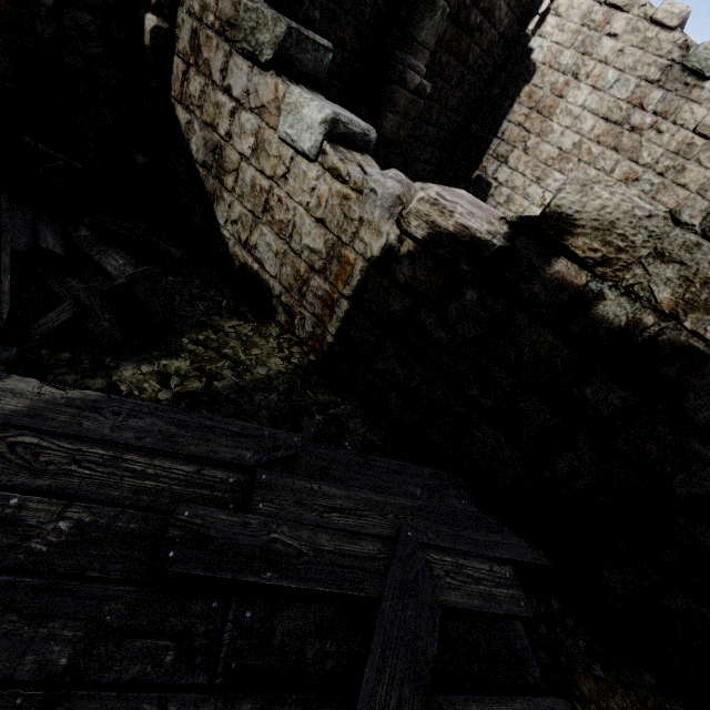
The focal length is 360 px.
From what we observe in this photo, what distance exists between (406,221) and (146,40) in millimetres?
4290

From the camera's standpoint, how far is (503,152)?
10.7m

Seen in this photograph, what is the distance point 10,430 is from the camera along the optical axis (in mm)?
2162

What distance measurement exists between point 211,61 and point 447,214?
369cm

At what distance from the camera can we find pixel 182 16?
4.40 meters

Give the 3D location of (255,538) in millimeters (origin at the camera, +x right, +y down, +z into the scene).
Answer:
(-593, 1096, 2119)

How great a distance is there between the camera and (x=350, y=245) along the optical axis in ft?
11.8

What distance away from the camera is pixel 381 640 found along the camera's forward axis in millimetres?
1976

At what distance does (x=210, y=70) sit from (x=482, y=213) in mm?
3860

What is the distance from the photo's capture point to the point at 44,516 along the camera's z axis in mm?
1897

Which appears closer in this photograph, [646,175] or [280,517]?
[280,517]

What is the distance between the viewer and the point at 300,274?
4133 mm

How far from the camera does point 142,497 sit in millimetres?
2158

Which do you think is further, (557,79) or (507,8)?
(557,79)

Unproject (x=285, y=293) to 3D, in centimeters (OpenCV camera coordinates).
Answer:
(-85, -76, 436)

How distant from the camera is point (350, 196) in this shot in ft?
11.4

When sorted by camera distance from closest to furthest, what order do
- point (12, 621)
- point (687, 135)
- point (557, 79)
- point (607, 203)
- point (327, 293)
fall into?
point (12, 621) → point (607, 203) → point (327, 293) → point (687, 135) → point (557, 79)

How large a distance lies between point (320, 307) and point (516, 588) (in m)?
3.15

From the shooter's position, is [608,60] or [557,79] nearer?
[608,60]

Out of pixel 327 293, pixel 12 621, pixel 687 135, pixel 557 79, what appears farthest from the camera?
pixel 557 79

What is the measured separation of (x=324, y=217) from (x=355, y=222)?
16.4 inches

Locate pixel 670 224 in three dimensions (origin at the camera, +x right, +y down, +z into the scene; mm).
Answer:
(1914, -790, 2152)

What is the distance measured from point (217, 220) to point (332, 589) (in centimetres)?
460
